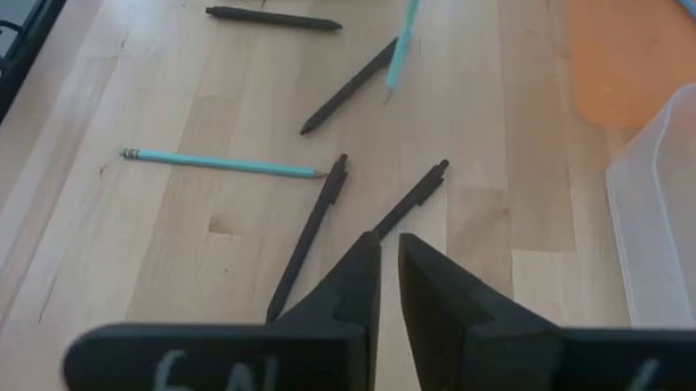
Prompt: I'm trying to figure out how much farther back the surface at (588, 247) is than the surface at (152, 379). Any idea, in cm? Round it.
Response: That's about 24 cm.

Prompt: If I'm looking through this camera, how far away is the surface at (106, 97), in cm? Round it.
Response: Looks like 35 cm.

Prompt: closer to camera: the surface at (512, 192) or the surface at (264, 67)?
Response: The surface at (512, 192) is closer.

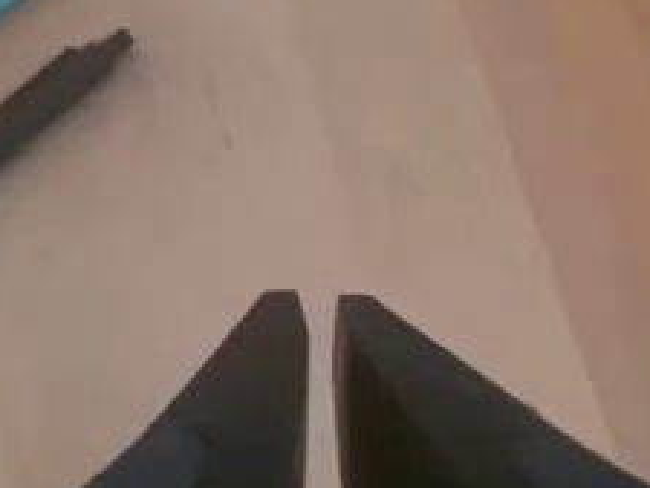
Prompt: If I'm looking through this camera, how far away is the surface at (645, 267), in cm? Round it.
Response: Looks like 25 cm.

Prompt: closer to camera: the surface at (495, 425) or the surface at (76, 56)?
Response: The surface at (495, 425) is closer.

